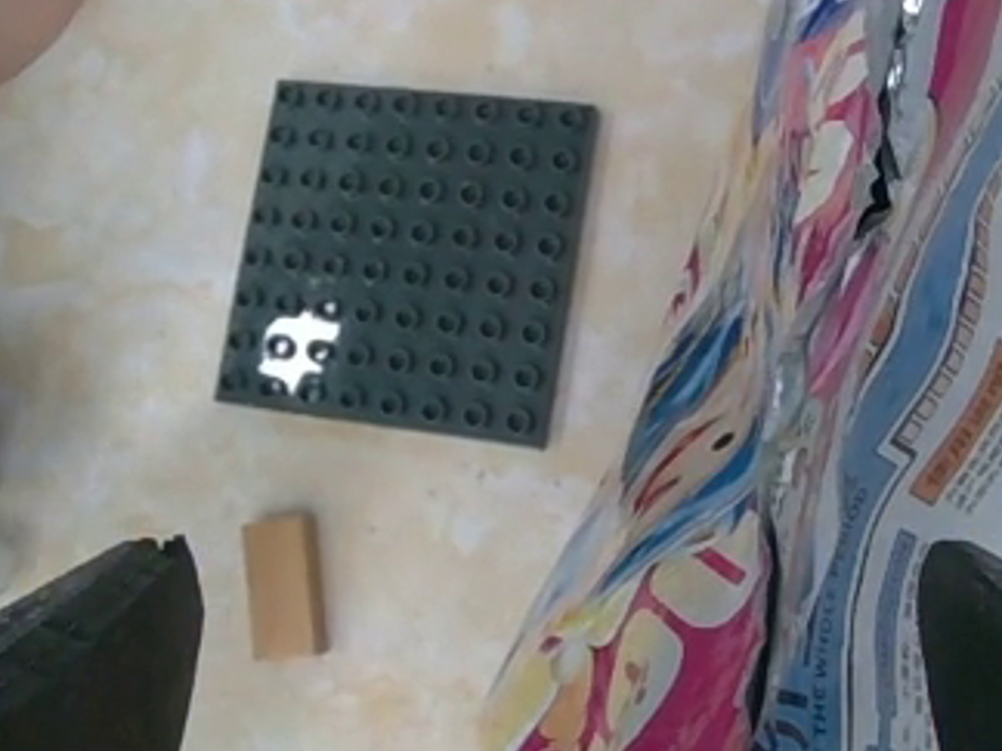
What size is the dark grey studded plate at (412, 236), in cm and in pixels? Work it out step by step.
True size ≈ 12.5 cm
Edges: (383, 421), (431, 94)
Size in the image = sqrt((431 - 383)^2 + (421 - 94)^2) = 331 px
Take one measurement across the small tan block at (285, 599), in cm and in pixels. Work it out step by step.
True size ≈ 5.0 cm
Edges: (277, 518), (291, 656)
Size in the image = sqrt((291 - 277)^2 + (656 - 518)^2) = 139 px
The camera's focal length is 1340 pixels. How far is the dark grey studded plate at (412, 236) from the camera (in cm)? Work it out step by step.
Depth = focal length * true size / size in the image = 1340 * 12.5 / 331 = 50.6 cm
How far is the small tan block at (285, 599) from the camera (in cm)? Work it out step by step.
Depth = focal length * true size / size in the image = 1340 * 5.0 / 139 = 48.2 cm
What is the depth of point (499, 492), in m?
0.484
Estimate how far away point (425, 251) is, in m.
0.495
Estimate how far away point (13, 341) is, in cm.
53.5
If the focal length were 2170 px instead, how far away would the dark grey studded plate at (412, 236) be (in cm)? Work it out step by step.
Depth = focal length * true size / size in the image = 2170 * 12.5 / 331 = 81.9 cm
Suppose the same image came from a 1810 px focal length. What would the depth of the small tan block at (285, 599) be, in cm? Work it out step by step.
Depth = focal length * true size / size in the image = 1810 * 5.0 / 139 = 65.1 cm
